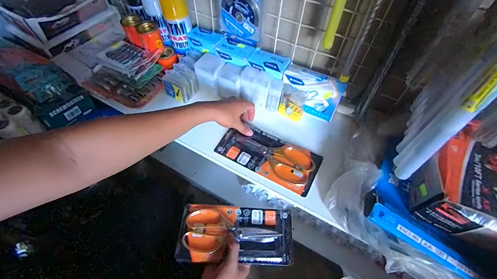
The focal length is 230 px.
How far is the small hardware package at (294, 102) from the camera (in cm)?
57.6
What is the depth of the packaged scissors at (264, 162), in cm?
53.8
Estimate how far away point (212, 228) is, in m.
0.476
